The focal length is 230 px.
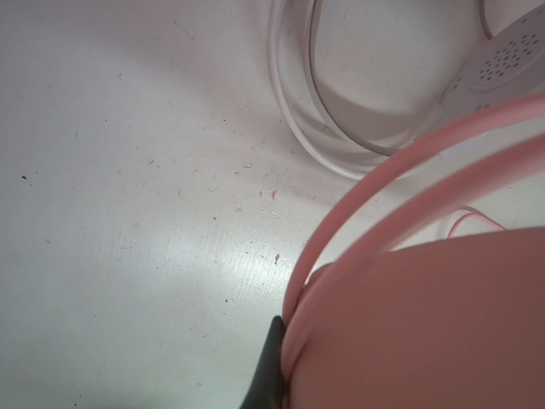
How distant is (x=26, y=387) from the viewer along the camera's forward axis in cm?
24.3

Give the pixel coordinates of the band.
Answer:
(440, 192)

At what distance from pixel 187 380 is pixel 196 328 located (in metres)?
0.07

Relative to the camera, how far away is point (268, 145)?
20.8 cm

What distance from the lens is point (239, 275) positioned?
0.24m

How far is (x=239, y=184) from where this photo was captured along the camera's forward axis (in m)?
0.21

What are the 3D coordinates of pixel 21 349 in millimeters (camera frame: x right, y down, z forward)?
(-232, 126, 232)

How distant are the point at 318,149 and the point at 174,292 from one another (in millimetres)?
192

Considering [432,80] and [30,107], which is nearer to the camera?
[30,107]

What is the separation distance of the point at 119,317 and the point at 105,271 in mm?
47

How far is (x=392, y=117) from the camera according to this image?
0.700 ft

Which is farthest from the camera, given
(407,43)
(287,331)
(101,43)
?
(407,43)

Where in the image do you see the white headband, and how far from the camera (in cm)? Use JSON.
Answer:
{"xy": [291, 123], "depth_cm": 20.3}

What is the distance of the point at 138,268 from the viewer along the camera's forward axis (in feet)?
0.74

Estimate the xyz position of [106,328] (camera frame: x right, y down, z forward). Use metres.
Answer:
(-0.161, 0.112, 0.237)

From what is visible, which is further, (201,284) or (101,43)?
(201,284)

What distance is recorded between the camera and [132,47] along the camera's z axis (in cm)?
17.8

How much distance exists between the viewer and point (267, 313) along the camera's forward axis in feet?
0.84

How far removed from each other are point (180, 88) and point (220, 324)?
0.22m
